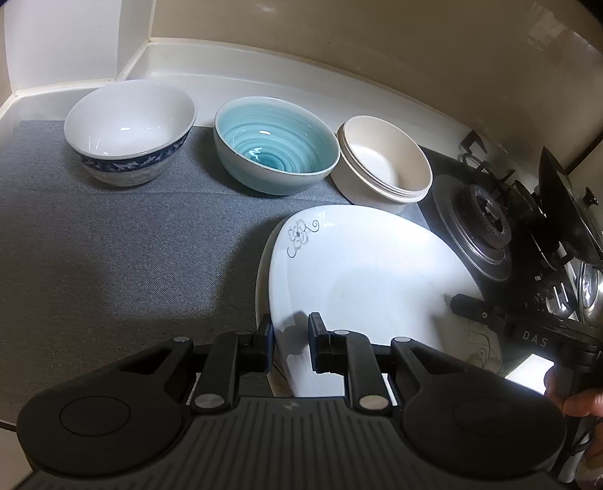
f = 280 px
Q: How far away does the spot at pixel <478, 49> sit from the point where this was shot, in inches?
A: 14.0
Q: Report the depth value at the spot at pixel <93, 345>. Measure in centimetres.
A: 14.5
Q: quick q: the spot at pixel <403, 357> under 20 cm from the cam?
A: Yes.
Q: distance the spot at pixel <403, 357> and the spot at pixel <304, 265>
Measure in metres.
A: 0.110
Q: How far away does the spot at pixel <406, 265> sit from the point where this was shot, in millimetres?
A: 220
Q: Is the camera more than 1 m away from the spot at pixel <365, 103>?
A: No.
